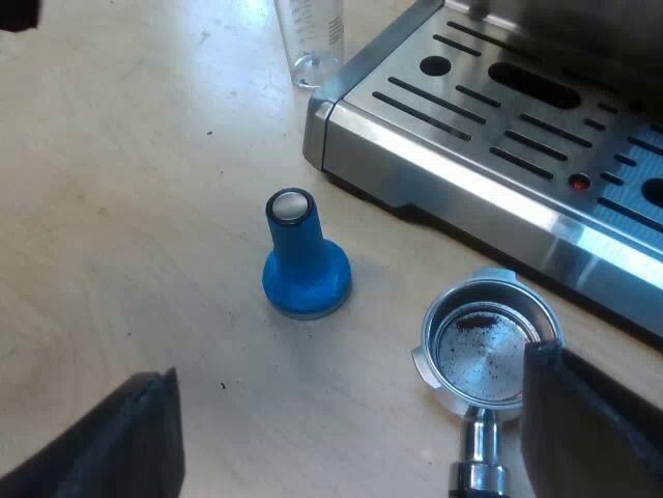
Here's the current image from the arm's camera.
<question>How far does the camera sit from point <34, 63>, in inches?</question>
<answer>20 in</answer>
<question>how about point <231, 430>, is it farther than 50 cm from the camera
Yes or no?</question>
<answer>No</answer>
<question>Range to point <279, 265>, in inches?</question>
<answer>14 in</answer>
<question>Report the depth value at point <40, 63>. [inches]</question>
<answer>20 in</answer>
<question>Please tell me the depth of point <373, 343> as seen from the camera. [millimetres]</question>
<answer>344 mm</answer>
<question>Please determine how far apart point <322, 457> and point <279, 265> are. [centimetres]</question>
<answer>10 cm</answer>
